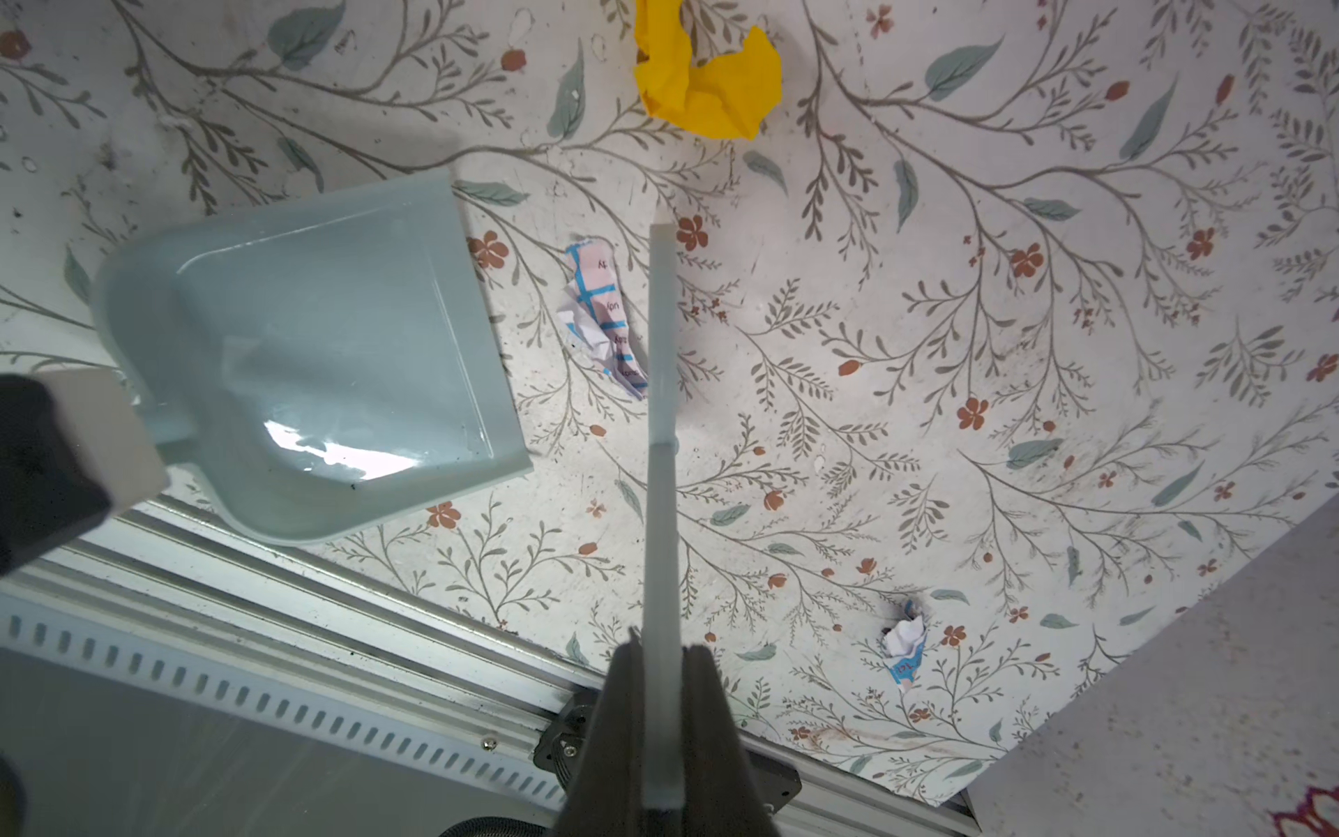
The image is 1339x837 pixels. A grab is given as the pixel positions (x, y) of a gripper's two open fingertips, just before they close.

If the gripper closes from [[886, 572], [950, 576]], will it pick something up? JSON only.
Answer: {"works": false, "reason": "misses"}

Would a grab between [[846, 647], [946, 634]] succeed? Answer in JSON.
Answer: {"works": true}

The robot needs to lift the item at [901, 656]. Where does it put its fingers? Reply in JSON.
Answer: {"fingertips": [[865, 650], [937, 624]]}

